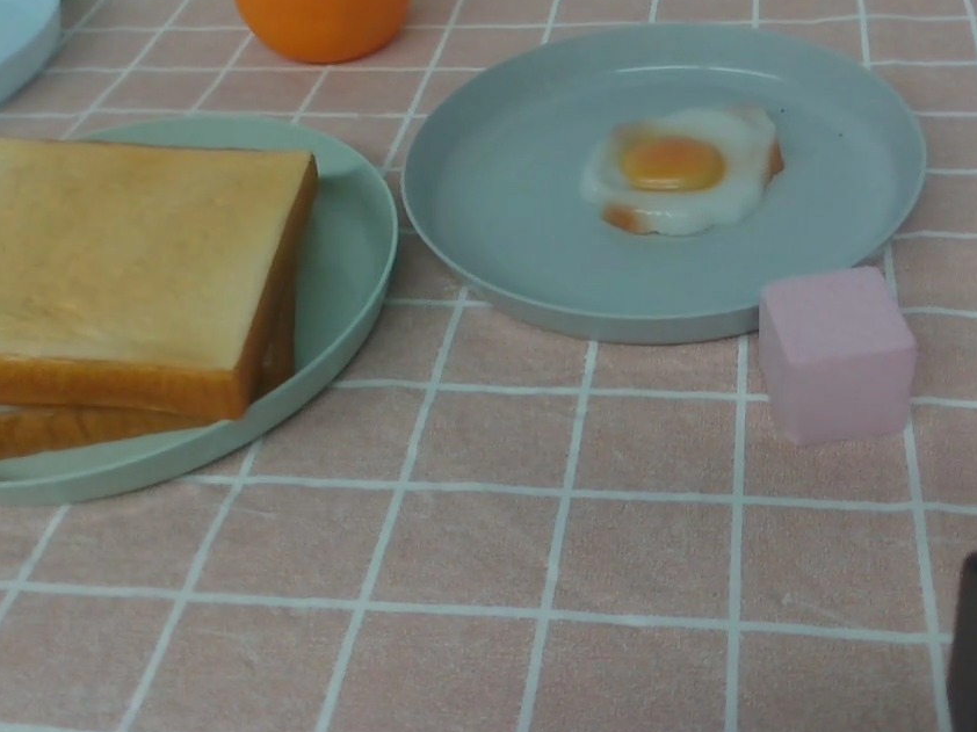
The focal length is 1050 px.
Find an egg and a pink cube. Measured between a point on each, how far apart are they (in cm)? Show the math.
Egg: pixel (681, 166), depth: about 38.7 cm
Pink cube: pixel (837, 346), depth: about 28.0 cm
Gap in the image plane: about 7.7 cm
Depth gap = 38.7 - 28.0 = 10.7 cm
Total distance = sqrt(gap in the image plane^2 + depth gap^2) = sqrt(7.7^2 + 10.7^2) = 13.2 cm
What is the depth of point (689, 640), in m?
0.26
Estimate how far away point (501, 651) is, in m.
0.26
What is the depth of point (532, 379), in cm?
32.7
